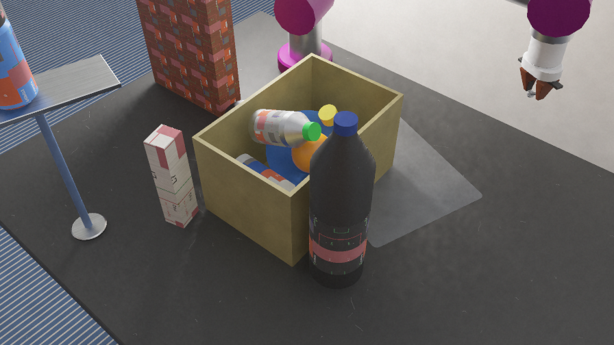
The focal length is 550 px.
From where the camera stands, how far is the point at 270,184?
0.79 meters

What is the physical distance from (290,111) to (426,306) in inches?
14.51

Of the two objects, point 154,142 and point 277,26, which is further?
point 277,26

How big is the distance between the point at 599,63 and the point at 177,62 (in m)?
0.89

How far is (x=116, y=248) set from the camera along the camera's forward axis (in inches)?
36.15

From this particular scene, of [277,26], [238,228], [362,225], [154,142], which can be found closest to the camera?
[362,225]

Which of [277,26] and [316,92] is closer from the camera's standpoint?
[316,92]

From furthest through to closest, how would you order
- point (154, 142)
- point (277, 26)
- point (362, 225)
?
point (277, 26), point (154, 142), point (362, 225)

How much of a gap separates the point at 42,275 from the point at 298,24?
1220 mm

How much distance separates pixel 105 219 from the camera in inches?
37.49

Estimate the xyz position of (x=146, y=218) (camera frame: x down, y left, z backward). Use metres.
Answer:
(0.080, 0.280, -0.964)

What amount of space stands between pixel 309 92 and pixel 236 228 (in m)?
0.31

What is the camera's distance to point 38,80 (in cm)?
76.3

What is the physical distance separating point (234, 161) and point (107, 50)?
212.9 cm

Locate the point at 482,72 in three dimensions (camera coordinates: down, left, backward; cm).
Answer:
(-24.9, -43.4, -136.7)

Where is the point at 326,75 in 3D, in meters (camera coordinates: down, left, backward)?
(-0.180, -0.036, -1.020)

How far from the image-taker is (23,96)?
2.327 ft

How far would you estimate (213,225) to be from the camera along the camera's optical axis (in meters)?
0.95

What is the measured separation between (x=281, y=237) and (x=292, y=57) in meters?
0.53

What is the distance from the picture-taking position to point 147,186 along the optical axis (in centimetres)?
101.6

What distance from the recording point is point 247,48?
133.7cm

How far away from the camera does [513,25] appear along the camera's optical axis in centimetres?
124.3
